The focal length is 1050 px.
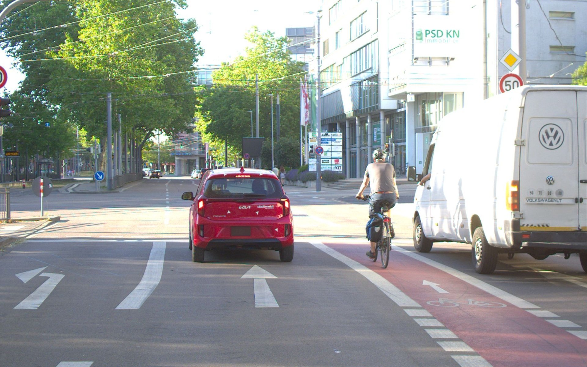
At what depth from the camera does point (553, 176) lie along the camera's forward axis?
45.0 feet

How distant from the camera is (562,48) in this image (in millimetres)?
74746

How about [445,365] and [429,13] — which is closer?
[445,365]

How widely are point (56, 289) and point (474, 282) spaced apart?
5.55m

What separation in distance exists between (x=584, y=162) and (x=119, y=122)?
201 feet

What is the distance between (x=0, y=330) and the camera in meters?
9.61

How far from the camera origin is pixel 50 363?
8.15 metres

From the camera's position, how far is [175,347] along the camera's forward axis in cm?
881

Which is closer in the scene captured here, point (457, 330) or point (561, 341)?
point (561, 341)

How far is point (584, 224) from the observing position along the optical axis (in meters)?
13.7

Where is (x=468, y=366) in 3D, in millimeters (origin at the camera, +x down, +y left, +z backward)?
(1428, -1366, -8081)

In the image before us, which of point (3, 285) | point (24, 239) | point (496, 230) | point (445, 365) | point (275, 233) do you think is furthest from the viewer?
point (24, 239)

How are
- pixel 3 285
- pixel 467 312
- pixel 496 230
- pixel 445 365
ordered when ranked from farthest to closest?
pixel 496 230
pixel 3 285
pixel 467 312
pixel 445 365

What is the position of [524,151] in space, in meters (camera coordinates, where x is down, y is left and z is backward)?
(-0.37, -3.06, -13.72)

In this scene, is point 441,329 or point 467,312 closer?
point 441,329

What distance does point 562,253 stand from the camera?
1512 centimetres

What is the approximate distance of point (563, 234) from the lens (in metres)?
13.7

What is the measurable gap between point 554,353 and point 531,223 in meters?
5.01

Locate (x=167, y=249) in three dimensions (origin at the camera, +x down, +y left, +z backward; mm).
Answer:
(1267, 2280, -19314)

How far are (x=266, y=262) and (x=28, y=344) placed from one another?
7.83 m

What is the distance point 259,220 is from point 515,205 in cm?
433

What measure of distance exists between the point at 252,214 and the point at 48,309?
5.59 meters

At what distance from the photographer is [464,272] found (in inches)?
616
